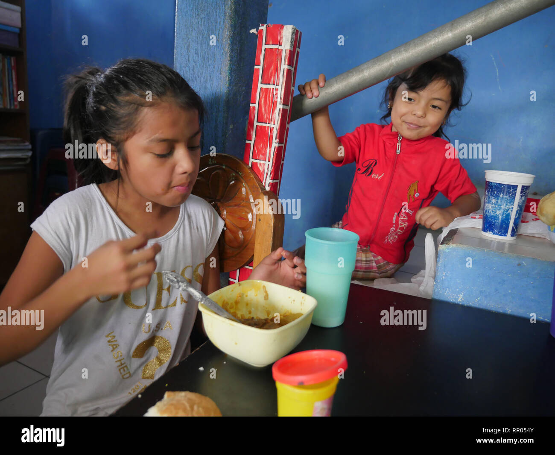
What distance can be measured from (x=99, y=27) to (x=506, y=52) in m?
2.82

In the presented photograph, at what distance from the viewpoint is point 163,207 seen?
110 centimetres

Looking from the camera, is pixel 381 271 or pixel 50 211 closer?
pixel 50 211

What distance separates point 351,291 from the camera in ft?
3.34

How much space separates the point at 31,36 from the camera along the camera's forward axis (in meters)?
3.15

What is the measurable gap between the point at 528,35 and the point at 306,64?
4.05ft

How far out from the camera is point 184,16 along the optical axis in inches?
55.4

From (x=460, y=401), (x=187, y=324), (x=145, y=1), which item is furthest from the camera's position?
(x=145, y=1)

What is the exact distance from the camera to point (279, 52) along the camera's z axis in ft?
3.72

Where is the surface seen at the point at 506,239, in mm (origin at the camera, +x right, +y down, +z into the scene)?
(663, 36, 1126)

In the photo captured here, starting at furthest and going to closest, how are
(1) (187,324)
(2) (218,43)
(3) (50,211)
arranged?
(2) (218,43), (1) (187,324), (3) (50,211)

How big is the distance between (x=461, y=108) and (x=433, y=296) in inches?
60.9

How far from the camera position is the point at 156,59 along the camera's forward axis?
2498 mm

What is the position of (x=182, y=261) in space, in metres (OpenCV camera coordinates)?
(-0.27, 0.10, 1.11)

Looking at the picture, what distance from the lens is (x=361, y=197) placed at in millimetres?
1905

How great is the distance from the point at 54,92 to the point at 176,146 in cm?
297

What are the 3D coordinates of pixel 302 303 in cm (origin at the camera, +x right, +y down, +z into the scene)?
(5, 14, 75)

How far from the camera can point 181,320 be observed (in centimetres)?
109

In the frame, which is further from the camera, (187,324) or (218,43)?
(218,43)

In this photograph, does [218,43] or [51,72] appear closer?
[218,43]

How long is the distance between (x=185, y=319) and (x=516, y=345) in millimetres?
829

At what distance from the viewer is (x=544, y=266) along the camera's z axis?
0.96 m

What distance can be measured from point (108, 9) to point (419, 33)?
7.55ft
